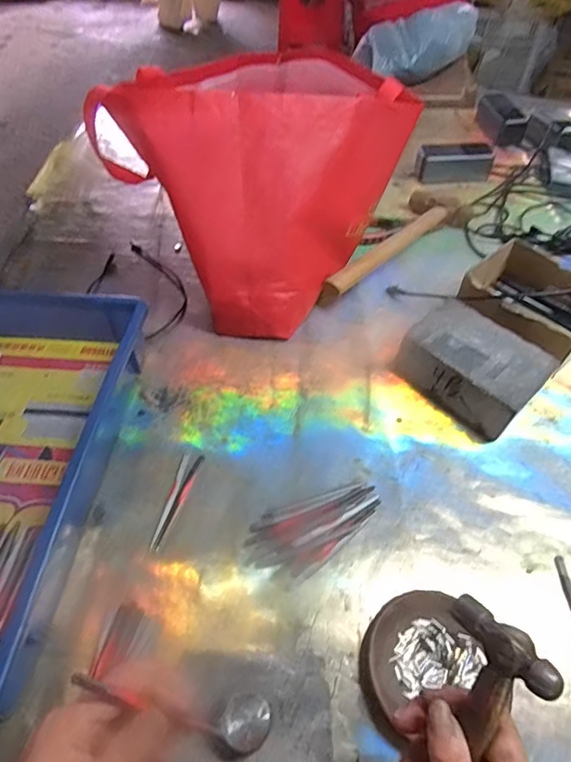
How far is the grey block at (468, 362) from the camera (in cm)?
56.4
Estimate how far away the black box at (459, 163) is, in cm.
87.8
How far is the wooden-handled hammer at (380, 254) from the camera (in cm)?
73.4
